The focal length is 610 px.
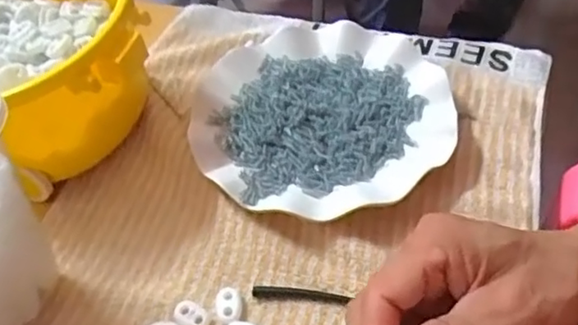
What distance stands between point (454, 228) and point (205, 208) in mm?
187

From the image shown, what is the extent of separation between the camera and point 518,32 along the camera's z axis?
1244 mm

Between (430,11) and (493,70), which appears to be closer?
(493,70)

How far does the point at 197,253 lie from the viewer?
39.1cm

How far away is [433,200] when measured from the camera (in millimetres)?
384

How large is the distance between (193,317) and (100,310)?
61 mm

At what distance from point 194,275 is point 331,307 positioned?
0.287ft

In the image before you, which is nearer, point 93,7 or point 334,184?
point 334,184

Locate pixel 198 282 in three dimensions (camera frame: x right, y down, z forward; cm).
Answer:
(-5.6, 7.4, 37.7)

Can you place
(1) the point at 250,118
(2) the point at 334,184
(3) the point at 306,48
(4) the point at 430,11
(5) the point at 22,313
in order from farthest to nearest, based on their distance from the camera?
(4) the point at 430,11 → (3) the point at 306,48 → (1) the point at 250,118 → (2) the point at 334,184 → (5) the point at 22,313

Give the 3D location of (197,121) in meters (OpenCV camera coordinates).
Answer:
(-0.066, -0.030, 0.440)

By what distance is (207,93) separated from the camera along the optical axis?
455 mm

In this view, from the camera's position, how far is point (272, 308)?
0.36 metres

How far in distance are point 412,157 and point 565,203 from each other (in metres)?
0.12

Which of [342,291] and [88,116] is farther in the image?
[88,116]

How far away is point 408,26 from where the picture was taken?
1.18m

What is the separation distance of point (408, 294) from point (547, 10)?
1.11 metres

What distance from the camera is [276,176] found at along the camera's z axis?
0.41m

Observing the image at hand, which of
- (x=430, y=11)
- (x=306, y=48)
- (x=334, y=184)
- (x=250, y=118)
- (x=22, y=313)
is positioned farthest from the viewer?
(x=430, y=11)

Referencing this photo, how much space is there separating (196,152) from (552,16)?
1034 mm

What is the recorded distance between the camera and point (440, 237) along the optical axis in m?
0.28

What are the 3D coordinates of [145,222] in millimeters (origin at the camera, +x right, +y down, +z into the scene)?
(-98, 41, 416)

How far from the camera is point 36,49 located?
447 millimetres
